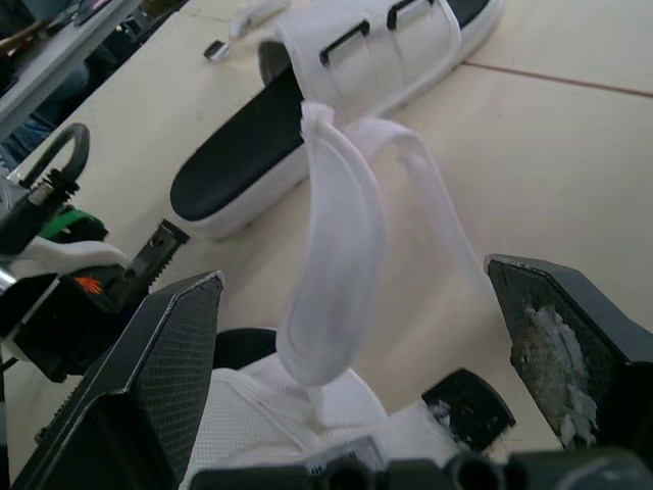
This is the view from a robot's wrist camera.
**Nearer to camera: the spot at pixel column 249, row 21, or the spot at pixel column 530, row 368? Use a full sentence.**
Between the spot at pixel column 249, row 21 and the spot at pixel column 530, row 368, the lens is nearest to the spot at pixel column 530, row 368.

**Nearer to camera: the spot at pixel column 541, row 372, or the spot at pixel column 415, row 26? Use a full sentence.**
Between the spot at pixel column 541, row 372 and the spot at pixel column 415, row 26, the lens is nearest to the spot at pixel column 541, row 372.

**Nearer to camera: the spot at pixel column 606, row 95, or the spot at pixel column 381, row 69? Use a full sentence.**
Between the spot at pixel column 606, row 95 and the spot at pixel column 381, row 69, the lens is nearest to the spot at pixel column 606, row 95.

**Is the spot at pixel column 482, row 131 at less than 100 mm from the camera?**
No

